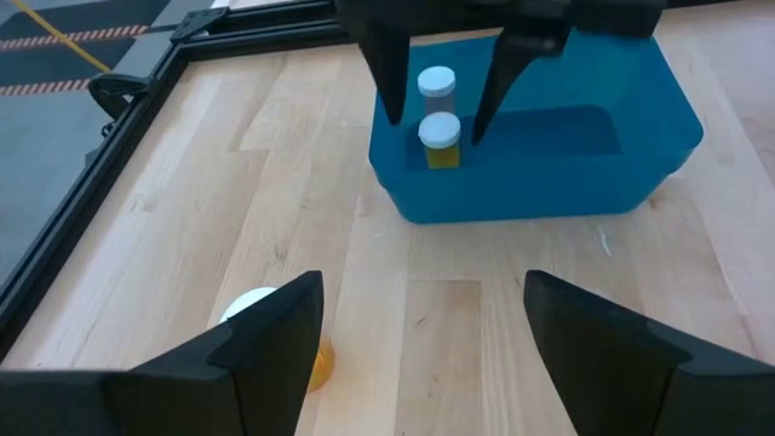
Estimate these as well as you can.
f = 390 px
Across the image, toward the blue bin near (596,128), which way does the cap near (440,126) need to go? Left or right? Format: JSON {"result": "right"}
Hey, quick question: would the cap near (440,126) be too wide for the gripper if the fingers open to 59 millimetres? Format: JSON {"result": false}
